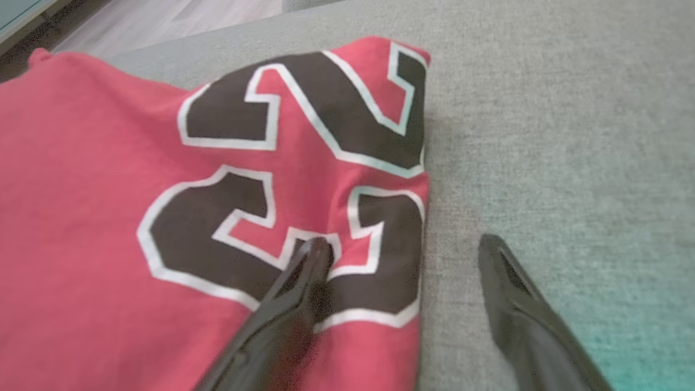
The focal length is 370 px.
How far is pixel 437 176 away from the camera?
11.4 cm

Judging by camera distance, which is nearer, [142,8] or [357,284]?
[357,284]

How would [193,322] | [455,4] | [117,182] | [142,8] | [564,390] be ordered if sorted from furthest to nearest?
[142,8], [455,4], [117,182], [193,322], [564,390]

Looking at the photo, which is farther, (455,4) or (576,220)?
(455,4)

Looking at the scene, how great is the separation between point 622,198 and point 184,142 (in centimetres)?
12.0

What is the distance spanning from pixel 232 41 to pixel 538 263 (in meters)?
0.242

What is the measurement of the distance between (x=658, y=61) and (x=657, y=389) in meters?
0.113

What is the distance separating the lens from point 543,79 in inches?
5.05

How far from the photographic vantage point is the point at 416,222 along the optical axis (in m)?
0.100

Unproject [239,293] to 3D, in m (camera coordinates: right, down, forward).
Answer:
(-0.025, 0.023, 0.091)

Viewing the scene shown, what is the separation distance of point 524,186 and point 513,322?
4.4 cm

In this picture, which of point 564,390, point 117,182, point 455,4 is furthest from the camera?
point 455,4

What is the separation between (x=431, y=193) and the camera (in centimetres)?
11.0

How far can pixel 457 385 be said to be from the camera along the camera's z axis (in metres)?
0.076

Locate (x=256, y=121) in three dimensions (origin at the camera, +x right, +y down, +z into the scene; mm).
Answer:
(-24, -20, 106)

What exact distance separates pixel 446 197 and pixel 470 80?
58 millimetres

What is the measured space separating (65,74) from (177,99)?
0.050m

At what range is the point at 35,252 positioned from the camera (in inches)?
3.85

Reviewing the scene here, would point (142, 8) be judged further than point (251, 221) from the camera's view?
Yes

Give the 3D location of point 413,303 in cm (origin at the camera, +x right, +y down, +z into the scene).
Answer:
(1.6, 2.6, 8.6)

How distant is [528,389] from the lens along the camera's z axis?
0.066m

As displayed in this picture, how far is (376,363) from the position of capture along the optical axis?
0.075m

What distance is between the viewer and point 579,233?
87mm
